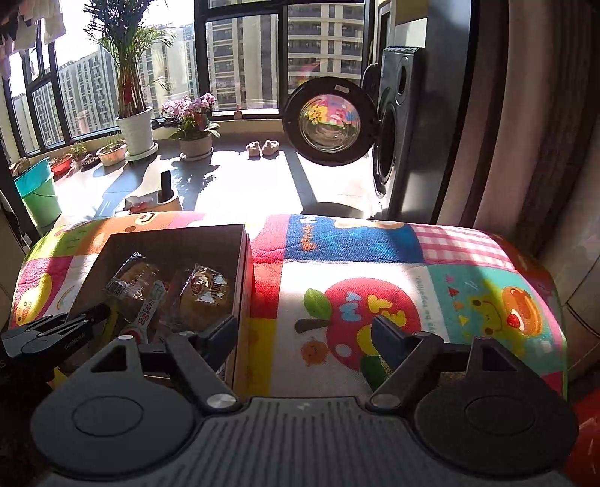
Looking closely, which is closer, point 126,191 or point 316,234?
point 316,234

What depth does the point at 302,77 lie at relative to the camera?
1.940 meters

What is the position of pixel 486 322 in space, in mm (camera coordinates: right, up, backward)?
(234, -91, -298)

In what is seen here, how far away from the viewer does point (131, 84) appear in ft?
5.273

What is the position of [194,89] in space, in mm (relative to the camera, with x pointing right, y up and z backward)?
(-953, 1407, -1994)

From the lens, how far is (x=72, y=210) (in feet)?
4.972

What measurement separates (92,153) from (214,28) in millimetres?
1789

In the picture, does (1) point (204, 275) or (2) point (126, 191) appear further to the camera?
(2) point (126, 191)

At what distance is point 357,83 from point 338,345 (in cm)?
221.3

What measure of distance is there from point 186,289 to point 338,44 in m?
2.245

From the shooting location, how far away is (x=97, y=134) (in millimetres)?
2194

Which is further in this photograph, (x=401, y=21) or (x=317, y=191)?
(x=317, y=191)

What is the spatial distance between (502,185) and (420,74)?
46.1 cm

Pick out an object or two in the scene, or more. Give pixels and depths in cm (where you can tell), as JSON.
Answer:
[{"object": "quilt", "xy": [375, 299], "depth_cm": 33.0}, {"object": "sachet", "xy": [148, 311], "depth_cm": 26.4}, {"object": "box", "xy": [244, 262], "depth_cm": 30.7}, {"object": "green bucket", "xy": [38, 191]}]

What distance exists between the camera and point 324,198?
1533 mm

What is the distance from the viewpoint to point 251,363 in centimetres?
27.0

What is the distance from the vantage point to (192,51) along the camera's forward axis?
1.760m

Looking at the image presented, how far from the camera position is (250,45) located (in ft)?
5.776
